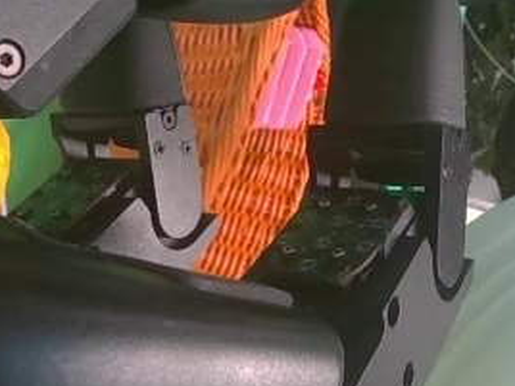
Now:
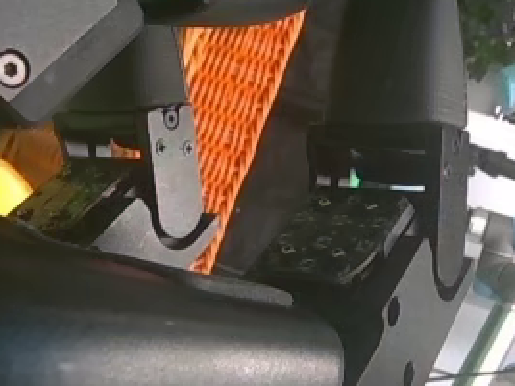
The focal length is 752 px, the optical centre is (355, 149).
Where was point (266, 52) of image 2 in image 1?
[282, 183]
